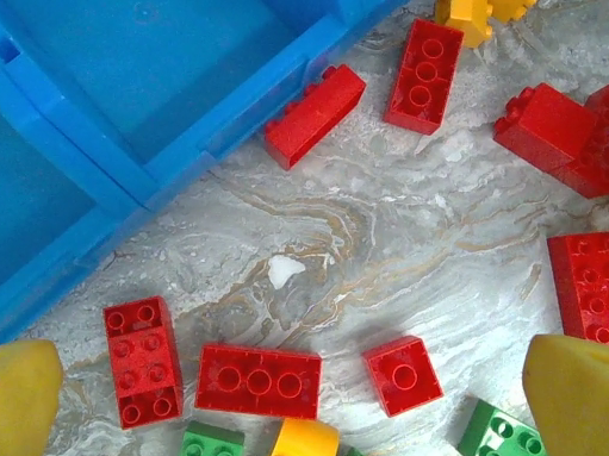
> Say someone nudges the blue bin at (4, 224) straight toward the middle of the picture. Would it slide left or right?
right
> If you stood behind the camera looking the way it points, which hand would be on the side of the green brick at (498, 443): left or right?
right
